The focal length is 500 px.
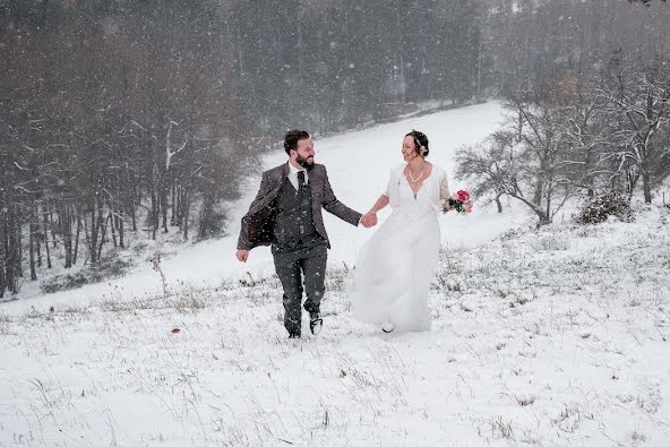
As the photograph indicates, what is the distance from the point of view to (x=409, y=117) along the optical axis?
6059cm

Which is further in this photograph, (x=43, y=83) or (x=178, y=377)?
(x=43, y=83)

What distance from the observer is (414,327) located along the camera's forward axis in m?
6.47

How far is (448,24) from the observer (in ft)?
214

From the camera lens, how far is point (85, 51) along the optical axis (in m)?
42.1

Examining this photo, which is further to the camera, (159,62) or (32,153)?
(159,62)

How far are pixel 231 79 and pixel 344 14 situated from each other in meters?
19.7

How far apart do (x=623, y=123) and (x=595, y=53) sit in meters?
36.9

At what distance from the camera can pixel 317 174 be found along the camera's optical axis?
6.49 m

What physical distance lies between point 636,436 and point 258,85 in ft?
193

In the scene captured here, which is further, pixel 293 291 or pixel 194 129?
pixel 194 129

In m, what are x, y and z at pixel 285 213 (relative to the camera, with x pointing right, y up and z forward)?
(-0.59, 0.13, 6.43)

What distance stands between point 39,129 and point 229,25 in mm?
33757

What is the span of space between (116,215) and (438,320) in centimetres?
3527

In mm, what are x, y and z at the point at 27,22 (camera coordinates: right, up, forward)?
(-29151, 19359, 50868)

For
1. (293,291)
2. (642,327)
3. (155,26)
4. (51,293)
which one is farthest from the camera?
(155,26)

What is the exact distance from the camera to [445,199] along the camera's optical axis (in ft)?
21.1

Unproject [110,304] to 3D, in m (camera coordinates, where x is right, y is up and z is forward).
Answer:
(-5.63, -2.05, 13.47)

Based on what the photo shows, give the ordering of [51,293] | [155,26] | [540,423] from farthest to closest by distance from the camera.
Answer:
[155,26]
[51,293]
[540,423]

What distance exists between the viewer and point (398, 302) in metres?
6.34

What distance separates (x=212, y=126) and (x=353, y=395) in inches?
1545

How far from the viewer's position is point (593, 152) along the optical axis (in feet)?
116

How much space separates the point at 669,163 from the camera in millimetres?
32339
